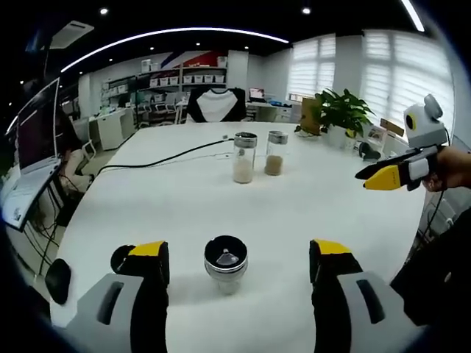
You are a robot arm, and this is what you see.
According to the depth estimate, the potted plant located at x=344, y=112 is 68 centimeters from the camera.
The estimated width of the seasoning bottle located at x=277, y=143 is 5 centimeters.
